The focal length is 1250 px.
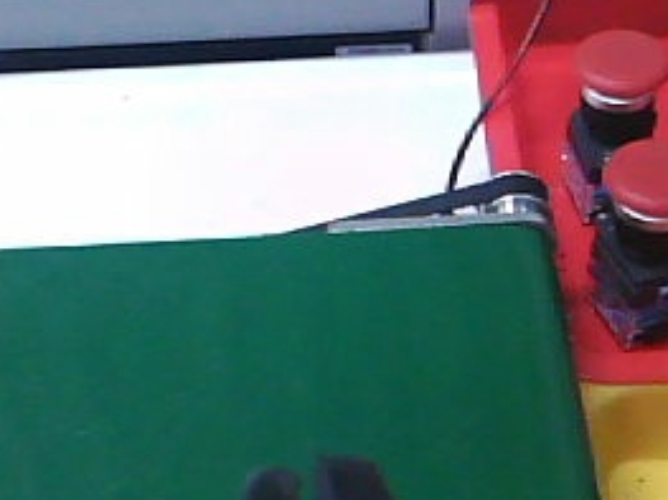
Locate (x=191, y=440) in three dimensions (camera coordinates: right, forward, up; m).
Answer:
(-0.044, 0.382, -0.058)

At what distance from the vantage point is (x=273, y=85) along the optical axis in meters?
0.62

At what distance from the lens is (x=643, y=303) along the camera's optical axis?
46.2cm

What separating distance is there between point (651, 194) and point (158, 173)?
238mm

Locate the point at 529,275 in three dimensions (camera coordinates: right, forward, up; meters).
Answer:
(0.065, 0.421, -0.008)

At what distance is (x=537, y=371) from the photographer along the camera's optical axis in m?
0.39

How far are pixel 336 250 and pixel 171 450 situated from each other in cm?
9.5

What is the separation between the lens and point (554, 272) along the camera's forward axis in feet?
1.40

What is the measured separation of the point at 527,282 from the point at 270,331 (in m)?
0.09

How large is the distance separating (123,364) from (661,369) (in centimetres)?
18.7

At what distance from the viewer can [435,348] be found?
1.318ft

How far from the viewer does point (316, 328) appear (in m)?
0.41

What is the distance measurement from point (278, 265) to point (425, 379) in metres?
0.07

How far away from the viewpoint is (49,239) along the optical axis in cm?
54.9

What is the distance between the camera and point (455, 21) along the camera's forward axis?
2.047 ft

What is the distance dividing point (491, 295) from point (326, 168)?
0.569 ft

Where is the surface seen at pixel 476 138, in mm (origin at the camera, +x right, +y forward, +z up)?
(66, 580, 52)

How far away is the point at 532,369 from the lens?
1.293 feet
